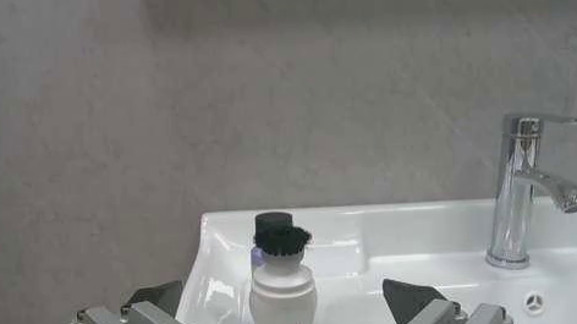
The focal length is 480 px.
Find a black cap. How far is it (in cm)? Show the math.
Position in the image: (279, 241)
Edges: (254, 240), (308, 240)
Apparent size = 308 − 254 = 54 px
Real size ≈ 3.3 cm
Depth = focal length × real size ÷ apparent size = 480 × 3.3 ÷ 54 = 29.3 cm
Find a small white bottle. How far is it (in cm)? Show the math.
Position in the image: (282, 300)
Edges: (252, 279), (313, 279)
Apparent size = 313 − 252 = 61 px
Real size ≈ 3.7 cm
Depth = focal length × real size ÷ apparent size = 480 × 3.7 ÷ 61 = 29.1 cm
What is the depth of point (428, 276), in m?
0.58
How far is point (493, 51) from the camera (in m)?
0.62
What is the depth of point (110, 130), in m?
0.64
